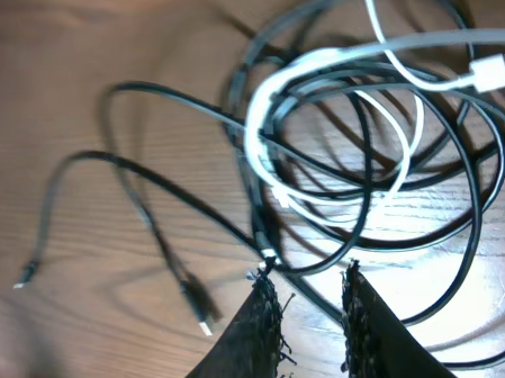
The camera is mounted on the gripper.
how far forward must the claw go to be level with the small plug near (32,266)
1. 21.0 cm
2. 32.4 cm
1
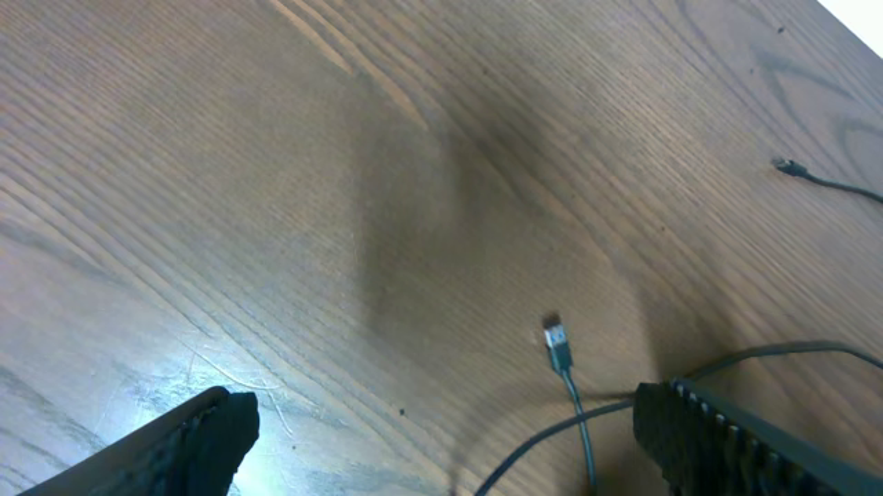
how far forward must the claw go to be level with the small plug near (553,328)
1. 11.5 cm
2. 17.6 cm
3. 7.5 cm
2
